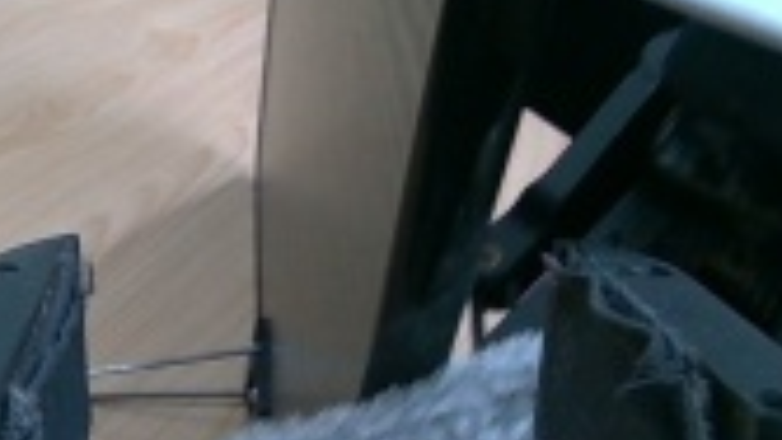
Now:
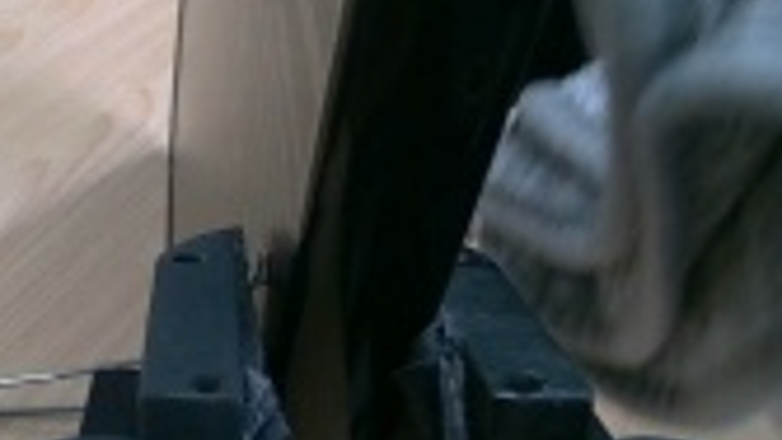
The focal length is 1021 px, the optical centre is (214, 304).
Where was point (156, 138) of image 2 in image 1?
[247, 165]
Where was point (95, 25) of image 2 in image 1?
[197, 70]
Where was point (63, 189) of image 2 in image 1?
[170, 209]
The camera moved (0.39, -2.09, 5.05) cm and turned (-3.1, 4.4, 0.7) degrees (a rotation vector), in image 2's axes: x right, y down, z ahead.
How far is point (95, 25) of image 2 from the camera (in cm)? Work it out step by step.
Match in image 1: (197, 70)
Lens distortion: small
Corrected for the turn = (197, 70) rotated by (3.1, -4.4, -0.7) degrees = (114, 11)
Parallax in x = 114 − 95 = 19 px
Pixels from centre = 114 − 214 = -100 px
Depth = (focal length × move right − pixels from centre × move ahead) ÷ parallax = (1021 × 0.39 − (-100) × 5.05) ÷ 19 = (398.19 − (-505)) ÷ 19 = 903.19 ÷ 19 = 47.5 cm
